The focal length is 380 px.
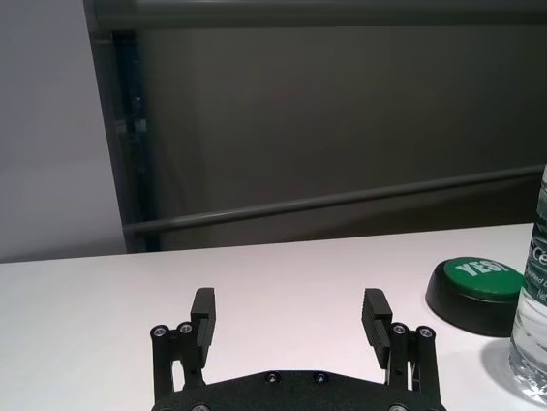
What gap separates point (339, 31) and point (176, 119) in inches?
14.40

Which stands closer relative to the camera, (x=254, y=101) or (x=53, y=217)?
(x=53, y=217)

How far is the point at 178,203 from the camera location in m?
0.80

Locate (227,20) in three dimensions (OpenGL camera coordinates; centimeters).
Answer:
(-7.8, 30.9, -62.9)

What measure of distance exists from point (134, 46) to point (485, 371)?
0.70 m

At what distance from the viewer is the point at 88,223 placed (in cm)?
54.0

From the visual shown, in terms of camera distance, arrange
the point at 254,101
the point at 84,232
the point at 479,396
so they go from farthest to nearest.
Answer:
the point at 254,101
the point at 84,232
the point at 479,396

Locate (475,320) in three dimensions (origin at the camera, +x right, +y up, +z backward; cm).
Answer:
(16.5, -9.3, -31.0)

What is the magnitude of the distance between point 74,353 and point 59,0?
1.290 ft

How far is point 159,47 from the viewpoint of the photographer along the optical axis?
26.69 inches

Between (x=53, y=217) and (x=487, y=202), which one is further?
(x=487, y=202)

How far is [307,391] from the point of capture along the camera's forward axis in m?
0.10

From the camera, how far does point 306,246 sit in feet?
1.51

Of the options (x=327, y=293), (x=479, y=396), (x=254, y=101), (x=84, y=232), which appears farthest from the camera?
(x=254, y=101)

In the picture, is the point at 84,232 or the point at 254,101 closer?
the point at 84,232

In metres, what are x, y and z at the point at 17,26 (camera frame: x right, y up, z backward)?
(-0.298, 0.209, -0.433)

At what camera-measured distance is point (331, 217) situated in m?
0.87

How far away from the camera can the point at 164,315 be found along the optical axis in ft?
1.19

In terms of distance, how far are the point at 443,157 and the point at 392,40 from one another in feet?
1.07

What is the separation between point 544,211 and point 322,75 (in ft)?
2.00

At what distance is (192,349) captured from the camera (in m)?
0.14

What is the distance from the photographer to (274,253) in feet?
1.48

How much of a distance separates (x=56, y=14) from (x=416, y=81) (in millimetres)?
704
